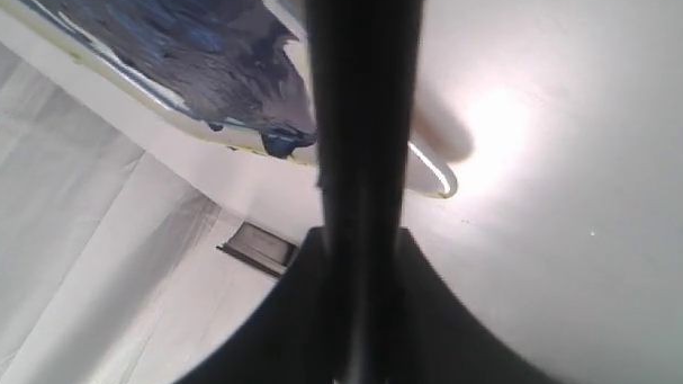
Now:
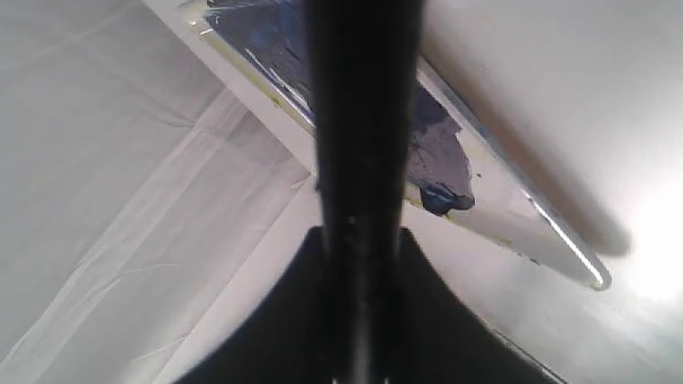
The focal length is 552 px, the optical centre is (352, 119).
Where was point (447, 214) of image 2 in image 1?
[292, 154]
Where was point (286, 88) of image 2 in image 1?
[83, 35]
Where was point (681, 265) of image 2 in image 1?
[522, 151]
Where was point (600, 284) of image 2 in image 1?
[447, 191]
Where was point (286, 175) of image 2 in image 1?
[115, 156]
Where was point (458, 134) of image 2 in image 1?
[286, 47]
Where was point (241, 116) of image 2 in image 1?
[48, 94]
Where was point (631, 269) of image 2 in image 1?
[475, 170]
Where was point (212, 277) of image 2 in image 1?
[39, 283]
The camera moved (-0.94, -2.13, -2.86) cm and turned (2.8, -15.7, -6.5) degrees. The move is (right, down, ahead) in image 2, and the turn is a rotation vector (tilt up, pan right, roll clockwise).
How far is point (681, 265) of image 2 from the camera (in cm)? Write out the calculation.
Same point in image 1: (522, 151)
Lens distortion: small
Corrected for the turn = (522, 151) rotated by (-2.8, 15.7, 6.5) degrees = (702, 216)
Shift in y = 216 - 265 = -49 px
Pixels from centre = 216 - 119 = 97 px
Depth = (focal length × move down - pixels from centre × move ahead) / shift = (552 × (-2.13) - 97 × (-2.86)) / (-49) = (-1175.76 - (-277.42)) / (-49) = -898.34 / (-49) = 18.3 cm
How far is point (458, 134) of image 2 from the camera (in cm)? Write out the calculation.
Same point in image 1: (286, 47)
Lens distortion: small
Corrected for the turn = (286, 47) rotated by (-2.8, 15.7, 6.5) degrees = (445, 76)
Shift in y = 76 - 134 = -58 px
Pixels from centre = 76 - 119 = -43 px
Depth = (focal length × move down - pixels from centre × move ahead) / shift = (552 × (-2.13) - (-43) × (-2.86)) / (-58) = (-1175.76 - 122.98) / (-58) = -1298.74 / (-58) = 22.4 cm
